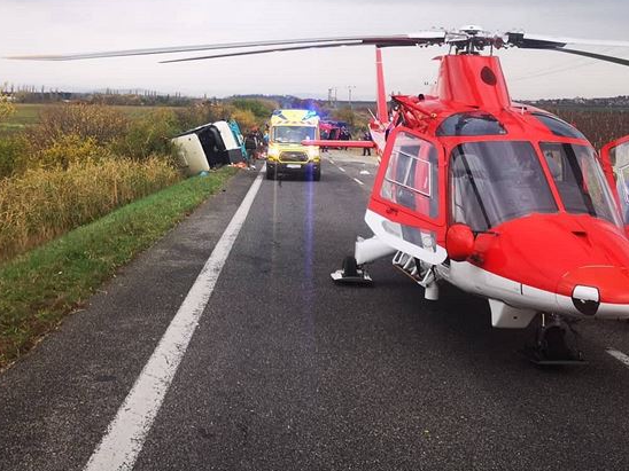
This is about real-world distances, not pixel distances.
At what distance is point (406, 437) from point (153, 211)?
996 centimetres

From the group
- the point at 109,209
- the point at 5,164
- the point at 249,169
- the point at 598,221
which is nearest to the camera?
the point at 598,221

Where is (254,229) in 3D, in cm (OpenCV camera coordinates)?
(-119, -11, 1143)

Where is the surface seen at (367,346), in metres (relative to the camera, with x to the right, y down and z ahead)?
(0.46, 1.00, 5.47)

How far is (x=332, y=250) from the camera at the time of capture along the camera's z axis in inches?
387

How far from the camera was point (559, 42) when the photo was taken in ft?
22.4

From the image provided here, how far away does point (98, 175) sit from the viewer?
1733 centimetres

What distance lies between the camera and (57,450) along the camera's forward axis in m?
3.28

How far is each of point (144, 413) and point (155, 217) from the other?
8.50 m

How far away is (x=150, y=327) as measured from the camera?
18.3ft

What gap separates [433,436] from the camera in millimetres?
3875

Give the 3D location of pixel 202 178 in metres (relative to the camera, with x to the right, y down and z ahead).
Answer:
(-4.17, -2.13, 21.57)

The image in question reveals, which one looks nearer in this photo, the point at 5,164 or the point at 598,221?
the point at 598,221

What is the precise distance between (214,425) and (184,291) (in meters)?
3.27

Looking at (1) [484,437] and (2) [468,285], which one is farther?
(2) [468,285]

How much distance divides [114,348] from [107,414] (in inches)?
49.3

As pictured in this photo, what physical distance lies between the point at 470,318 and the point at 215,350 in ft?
9.68

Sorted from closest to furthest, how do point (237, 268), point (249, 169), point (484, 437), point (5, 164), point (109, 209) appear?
point (484, 437) → point (237, 268) → point (109, 209) → point (5, 164) → point (249, 169)

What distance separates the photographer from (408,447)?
3698 millimetres

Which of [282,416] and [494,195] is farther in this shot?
[494,195]

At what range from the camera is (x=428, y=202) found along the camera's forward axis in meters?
5.69

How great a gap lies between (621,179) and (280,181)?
16.3 m

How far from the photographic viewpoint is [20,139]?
2247cm
